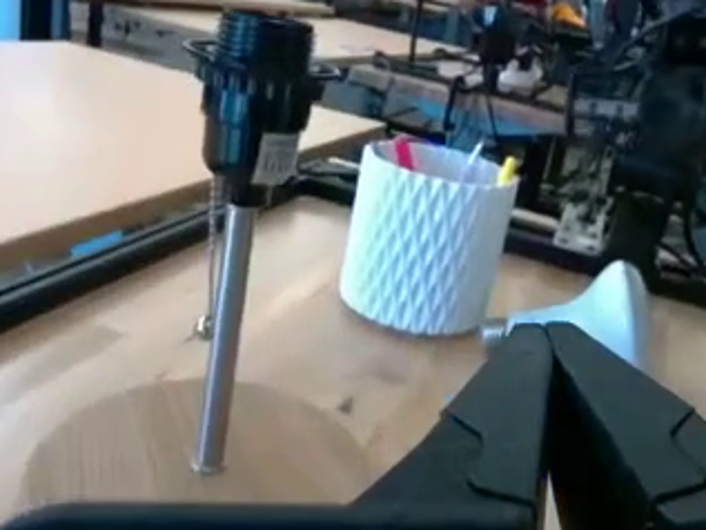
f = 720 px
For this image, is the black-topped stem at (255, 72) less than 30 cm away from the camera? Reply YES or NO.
YES
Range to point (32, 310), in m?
Point (32, 310) sits about 0.488 m away.
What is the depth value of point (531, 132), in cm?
The depth is 205.1 cm.
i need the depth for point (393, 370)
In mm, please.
Around 487 mm.
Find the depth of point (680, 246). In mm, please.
Its depth is about 713 mm.
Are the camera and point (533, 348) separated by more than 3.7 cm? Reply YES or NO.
YES
